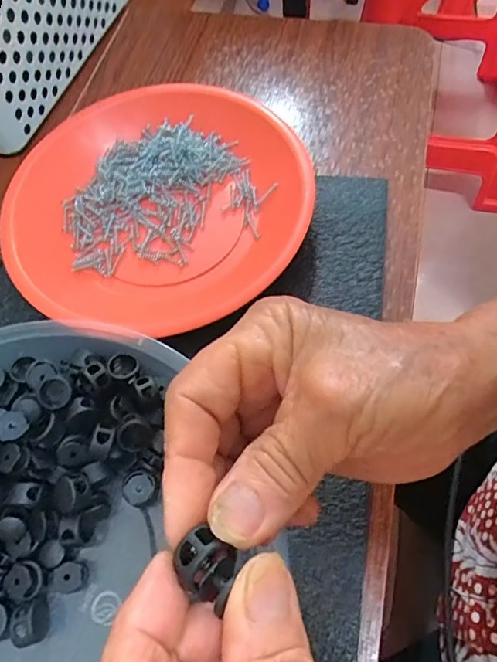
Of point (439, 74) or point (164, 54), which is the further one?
point (439, 74)

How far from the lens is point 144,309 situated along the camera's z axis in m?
0.272

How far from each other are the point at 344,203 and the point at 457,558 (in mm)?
257

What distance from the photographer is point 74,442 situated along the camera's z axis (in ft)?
0.762

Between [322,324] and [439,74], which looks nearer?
[322,324]

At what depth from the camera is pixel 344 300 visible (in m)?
0.277

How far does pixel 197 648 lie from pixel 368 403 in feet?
0.273

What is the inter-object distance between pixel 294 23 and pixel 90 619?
45.2 cm

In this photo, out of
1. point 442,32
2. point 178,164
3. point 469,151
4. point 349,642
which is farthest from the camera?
point 442,32

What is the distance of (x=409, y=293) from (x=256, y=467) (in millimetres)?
185

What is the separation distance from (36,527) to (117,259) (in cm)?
16.1

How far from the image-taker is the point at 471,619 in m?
0.274

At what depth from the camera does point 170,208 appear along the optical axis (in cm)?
30.9

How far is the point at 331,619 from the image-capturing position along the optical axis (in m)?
0.213

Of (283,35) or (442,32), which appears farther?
(442,32)

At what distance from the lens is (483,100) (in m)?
0.963

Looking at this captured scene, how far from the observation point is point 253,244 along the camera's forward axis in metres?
0.296

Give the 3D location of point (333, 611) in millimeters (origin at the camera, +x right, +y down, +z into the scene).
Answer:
(39, 128, 214)

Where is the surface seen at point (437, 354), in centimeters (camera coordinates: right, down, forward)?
(6.1, 0.8, 14.6)

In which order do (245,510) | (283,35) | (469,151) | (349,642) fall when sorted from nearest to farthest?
(245,510)
(349,642)
(283,35)
(469,151)

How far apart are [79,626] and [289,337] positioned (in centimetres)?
17.8

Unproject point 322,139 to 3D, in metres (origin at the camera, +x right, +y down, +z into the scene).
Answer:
(0.060, -0.153, 0.363)

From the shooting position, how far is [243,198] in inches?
12.22
